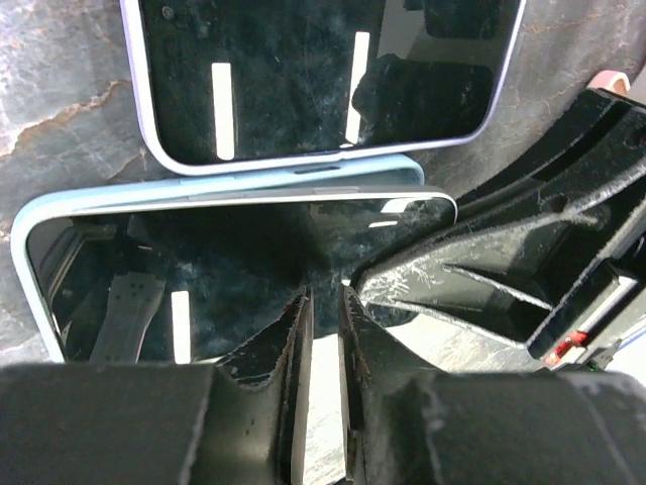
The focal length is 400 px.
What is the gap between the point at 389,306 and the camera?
7.05 inches

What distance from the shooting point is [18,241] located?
110mm

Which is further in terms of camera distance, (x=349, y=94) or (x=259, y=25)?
(x=349, y=94)

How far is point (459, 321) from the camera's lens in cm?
16.9

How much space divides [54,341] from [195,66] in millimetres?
98

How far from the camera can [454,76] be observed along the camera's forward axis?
0.528 feet

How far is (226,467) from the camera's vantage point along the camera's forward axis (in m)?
0.04

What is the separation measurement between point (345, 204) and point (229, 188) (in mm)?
41

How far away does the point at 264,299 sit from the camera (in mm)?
155

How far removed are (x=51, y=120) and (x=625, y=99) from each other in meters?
0.19

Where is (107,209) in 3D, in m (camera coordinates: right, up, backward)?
(-0.064, 0.010, -0.114)

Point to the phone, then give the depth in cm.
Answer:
(202, 268), 13.7 cm

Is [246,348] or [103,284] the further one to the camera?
[103,284]

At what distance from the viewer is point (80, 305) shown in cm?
12.5

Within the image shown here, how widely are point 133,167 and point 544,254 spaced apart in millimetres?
157

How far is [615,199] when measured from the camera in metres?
0.14

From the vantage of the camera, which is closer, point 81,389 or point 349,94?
point 81,389

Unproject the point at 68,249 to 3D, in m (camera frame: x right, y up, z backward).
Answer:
(-0.077, -0.001, -0.116)
